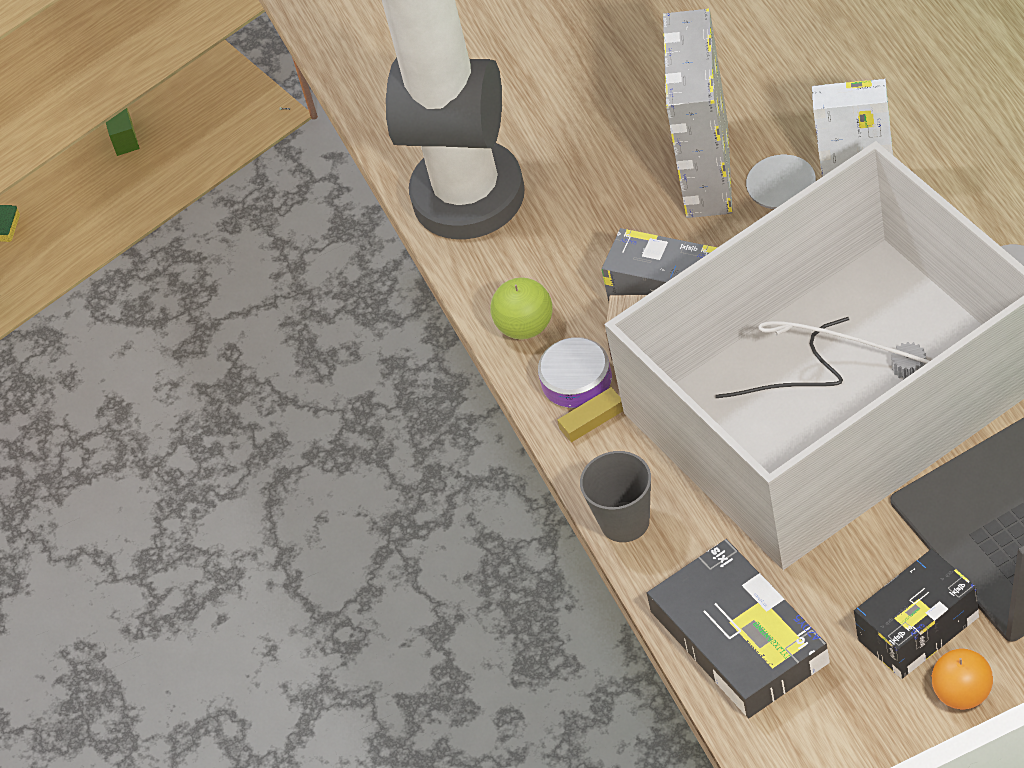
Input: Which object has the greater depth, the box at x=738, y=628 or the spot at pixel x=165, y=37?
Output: The spot at pixel x=165, y=37
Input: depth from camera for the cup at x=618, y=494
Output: About 3.79 m
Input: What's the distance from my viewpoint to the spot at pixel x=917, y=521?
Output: About 3.71 m
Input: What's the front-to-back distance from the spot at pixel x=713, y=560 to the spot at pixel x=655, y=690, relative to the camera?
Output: About 1.04 m
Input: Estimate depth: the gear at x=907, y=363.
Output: About 3.83 m
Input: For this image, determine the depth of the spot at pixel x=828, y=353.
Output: About 3.89 m
